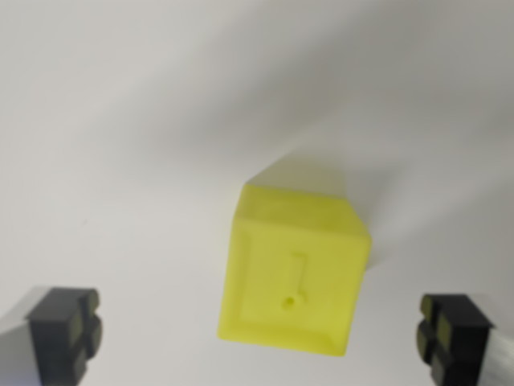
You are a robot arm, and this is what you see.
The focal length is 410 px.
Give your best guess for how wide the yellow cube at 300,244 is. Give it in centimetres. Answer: approximately 5.3 centimetres
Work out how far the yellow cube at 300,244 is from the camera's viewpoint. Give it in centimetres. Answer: approximately 15.9 centimetres
